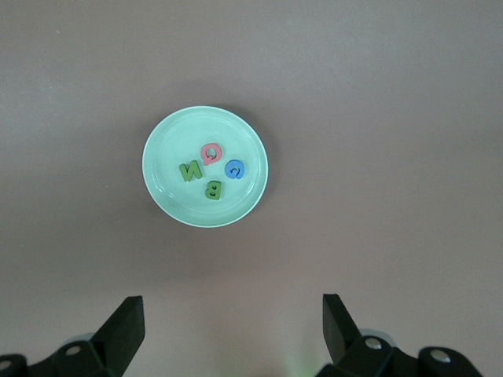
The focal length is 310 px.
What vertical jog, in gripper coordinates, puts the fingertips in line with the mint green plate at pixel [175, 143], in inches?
Up by 3.8 in.

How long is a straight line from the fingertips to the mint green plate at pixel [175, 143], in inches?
14.5 in.

